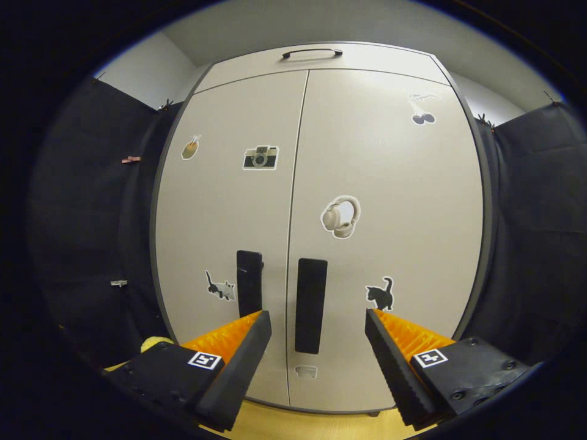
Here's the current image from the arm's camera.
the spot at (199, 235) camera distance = 26 cm
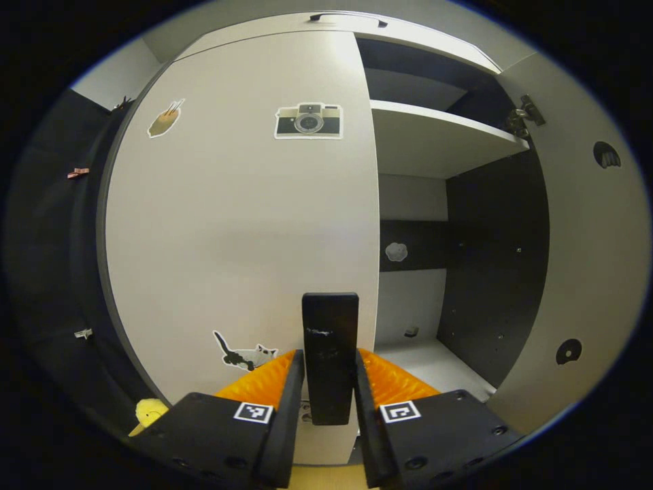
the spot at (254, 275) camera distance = 14 cm
